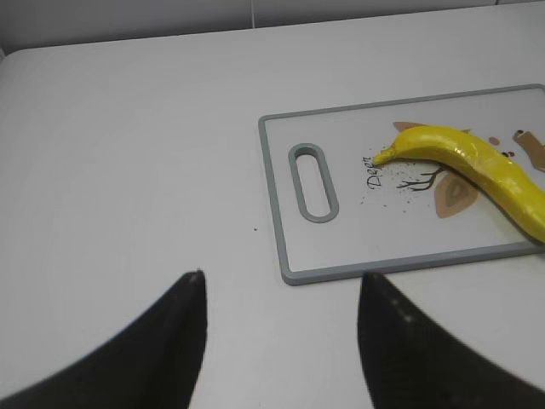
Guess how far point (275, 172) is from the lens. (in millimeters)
458 mm
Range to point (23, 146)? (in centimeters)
51.7 cm
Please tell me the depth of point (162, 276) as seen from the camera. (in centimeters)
38.9 cm
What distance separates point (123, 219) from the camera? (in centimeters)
43.5 cm
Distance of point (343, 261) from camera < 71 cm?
Yes
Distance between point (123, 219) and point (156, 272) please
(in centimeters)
7.8 cm
